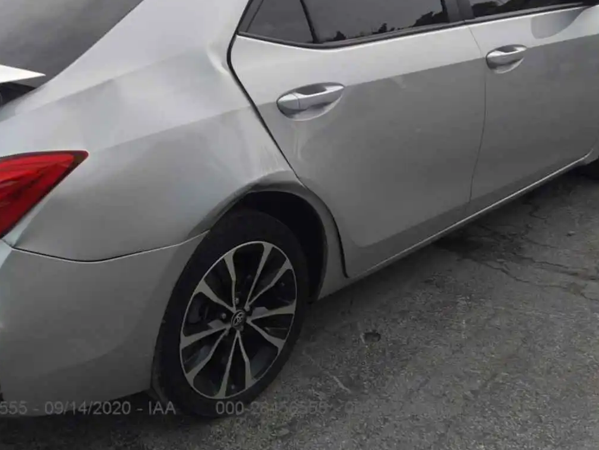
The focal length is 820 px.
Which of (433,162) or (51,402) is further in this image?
(433,162)

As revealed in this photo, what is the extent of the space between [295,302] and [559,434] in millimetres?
921

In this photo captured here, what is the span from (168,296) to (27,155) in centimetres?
59

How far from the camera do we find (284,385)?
292cm

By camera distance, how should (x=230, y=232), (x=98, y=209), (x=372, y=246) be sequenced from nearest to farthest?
(x=98, y=209)
(x=230, y=232)
(x=372, y=246)

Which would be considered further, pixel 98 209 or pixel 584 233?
pixel 584 233

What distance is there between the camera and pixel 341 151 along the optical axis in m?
2.75

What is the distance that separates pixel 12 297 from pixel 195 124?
701 mm

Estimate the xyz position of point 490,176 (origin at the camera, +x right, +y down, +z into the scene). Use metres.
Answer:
(0.80, -0.21, 3.56)

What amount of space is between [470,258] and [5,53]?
238 cm

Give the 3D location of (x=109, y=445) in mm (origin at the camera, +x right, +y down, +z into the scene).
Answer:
(-605, 701, 2572)

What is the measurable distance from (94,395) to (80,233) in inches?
20.3

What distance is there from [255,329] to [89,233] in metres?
0.81

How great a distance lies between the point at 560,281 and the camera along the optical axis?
3690 millimetres

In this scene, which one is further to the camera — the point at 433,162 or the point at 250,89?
the point at 433,162

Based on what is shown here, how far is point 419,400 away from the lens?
2863 mm

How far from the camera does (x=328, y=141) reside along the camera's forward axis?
2.70 m

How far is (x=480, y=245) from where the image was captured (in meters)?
4.03

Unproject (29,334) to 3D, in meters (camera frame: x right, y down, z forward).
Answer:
(-0.69, 0.28, 2.05)

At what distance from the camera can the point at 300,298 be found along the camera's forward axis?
2839mm

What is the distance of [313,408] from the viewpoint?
110 inches

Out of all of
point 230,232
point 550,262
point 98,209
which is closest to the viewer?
point 98,209

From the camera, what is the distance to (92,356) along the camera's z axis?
2.20 meters
